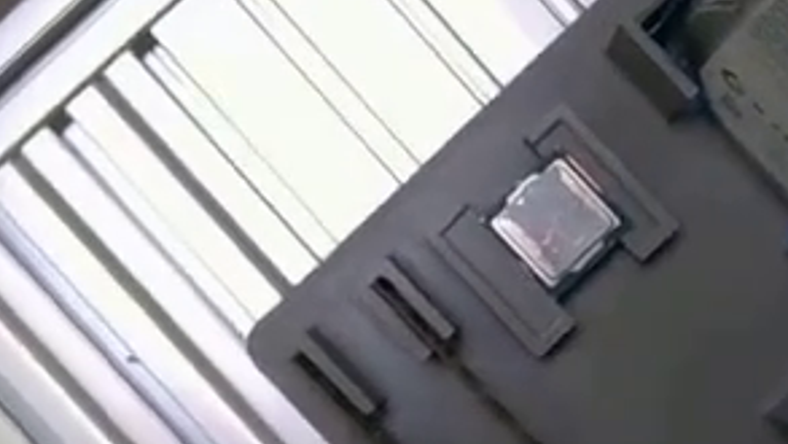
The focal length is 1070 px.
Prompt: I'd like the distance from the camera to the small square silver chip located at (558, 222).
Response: The depth is 350 millimetres.

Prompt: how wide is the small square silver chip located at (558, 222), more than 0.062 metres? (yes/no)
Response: No

